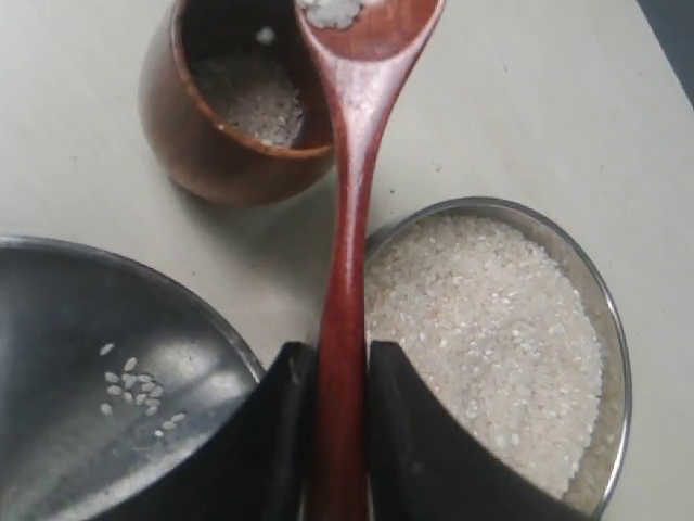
- pixel of the steel bowl: [609, 326]
- pixel of the reddish-brown spoon: [349, 206]
